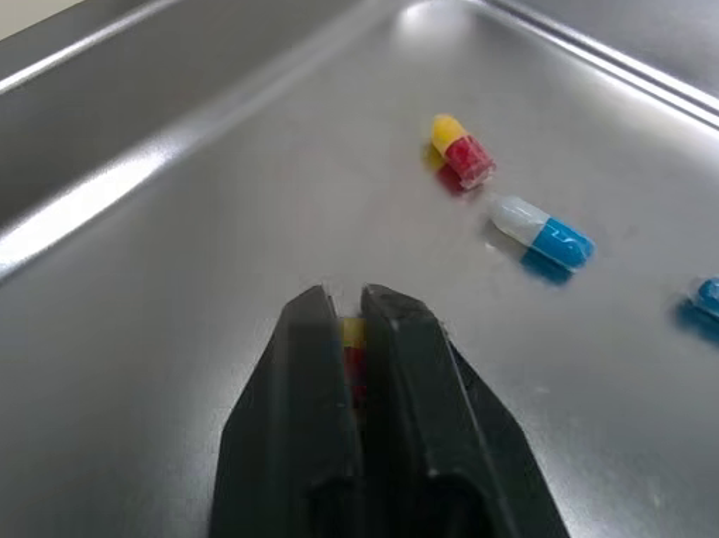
I need the length of the blue-white capsule located at (522, 221). Report lengths in inches.
about 0.9 in

